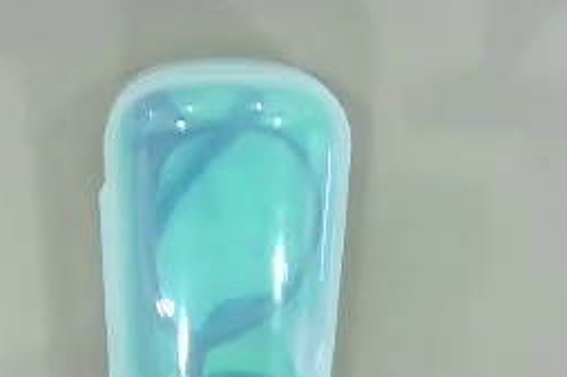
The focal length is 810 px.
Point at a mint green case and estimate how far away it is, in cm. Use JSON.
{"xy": [228, 152], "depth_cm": 19.7}
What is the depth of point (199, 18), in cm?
20.2
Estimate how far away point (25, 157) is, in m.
0.211
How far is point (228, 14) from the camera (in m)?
0.203
